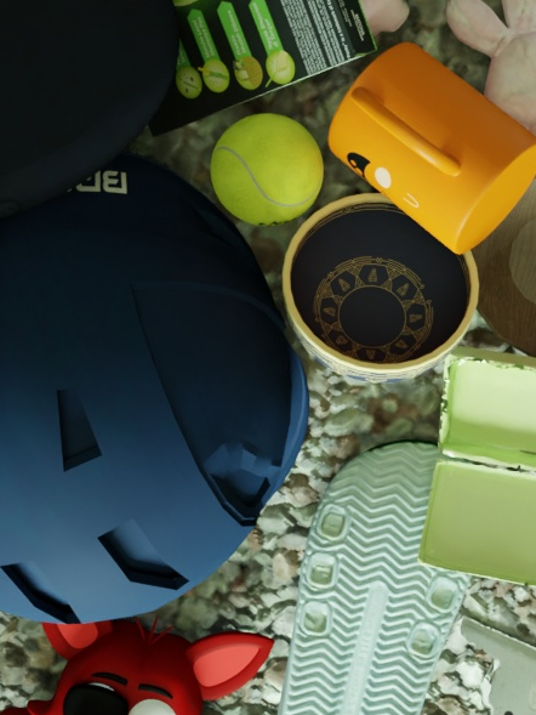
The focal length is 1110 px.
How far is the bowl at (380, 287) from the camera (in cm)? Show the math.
Edge pixels: (281, 287), (478, 287)
Physical span ≈ 11.7 cm
Apparent span = 478 − 281 = 197 px
Distance from the camera = focal length × physical span ÷ apparent span = 1110 × 11.7 ÷ 197 = 65.9 cm
